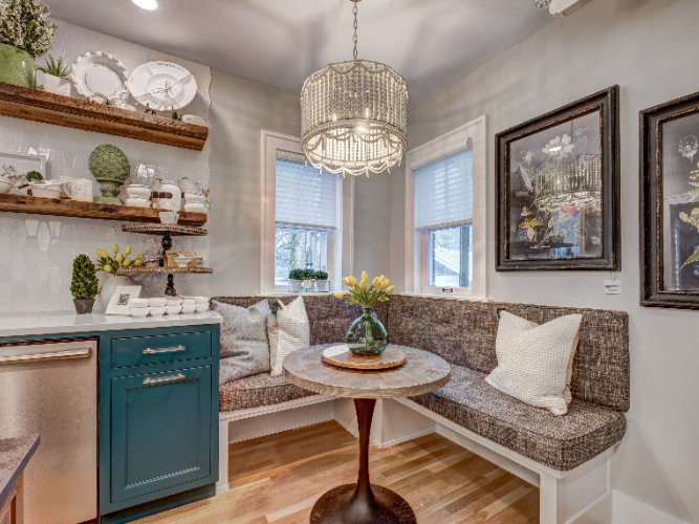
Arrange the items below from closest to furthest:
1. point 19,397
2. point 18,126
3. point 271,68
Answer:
point 19,397 < point 18,126 < point 271,68

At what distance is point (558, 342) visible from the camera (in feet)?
5.84

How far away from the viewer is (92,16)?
2.12m

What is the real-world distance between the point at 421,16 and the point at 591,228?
5.20 ft

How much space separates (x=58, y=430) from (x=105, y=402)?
20 cm

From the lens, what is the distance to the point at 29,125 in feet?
6.89

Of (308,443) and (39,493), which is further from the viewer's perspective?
(308,443)

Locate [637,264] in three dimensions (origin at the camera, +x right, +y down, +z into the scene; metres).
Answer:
(1.46, 0.01, 1.78)

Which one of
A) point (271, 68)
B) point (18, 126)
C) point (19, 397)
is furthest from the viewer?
point (271, 68)

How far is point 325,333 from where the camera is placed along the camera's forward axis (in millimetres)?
2821

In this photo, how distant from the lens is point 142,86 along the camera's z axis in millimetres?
2344

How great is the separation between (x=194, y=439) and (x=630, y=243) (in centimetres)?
251

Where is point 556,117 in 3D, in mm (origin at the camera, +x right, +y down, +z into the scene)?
(1261, -876, 2129)

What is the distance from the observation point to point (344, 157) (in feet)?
6.59

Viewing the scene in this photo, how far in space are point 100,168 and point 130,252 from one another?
21.3 inches

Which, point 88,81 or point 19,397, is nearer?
point 19,397

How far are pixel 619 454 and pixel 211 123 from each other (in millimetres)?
3294

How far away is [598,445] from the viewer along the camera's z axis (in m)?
1.61

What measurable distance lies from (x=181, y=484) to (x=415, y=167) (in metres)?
2.89

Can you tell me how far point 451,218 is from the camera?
9.62ft

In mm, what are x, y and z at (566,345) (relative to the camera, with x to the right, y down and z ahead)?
(1097, 421, 1772)

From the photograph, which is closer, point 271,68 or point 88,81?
point 88,81

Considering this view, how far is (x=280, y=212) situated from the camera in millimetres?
2952
